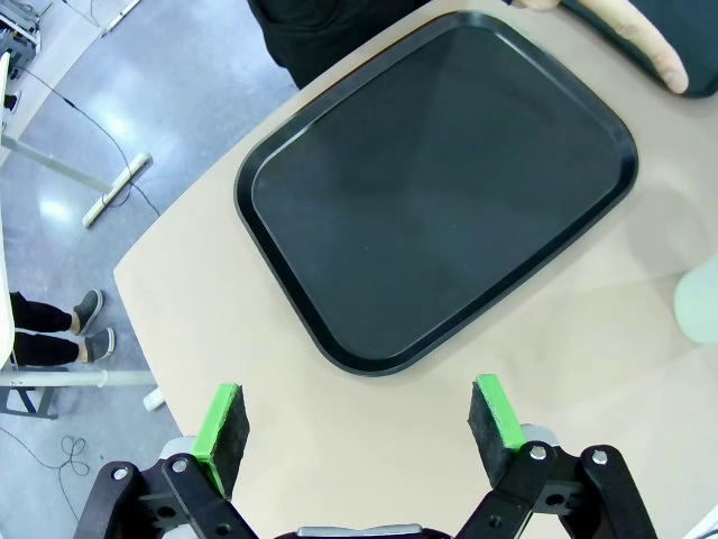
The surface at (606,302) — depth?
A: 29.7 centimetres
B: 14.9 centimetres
A

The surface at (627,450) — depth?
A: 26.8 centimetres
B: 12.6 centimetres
A

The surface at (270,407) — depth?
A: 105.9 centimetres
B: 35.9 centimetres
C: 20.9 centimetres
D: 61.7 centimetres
B

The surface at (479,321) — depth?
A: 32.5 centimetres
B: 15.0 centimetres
A

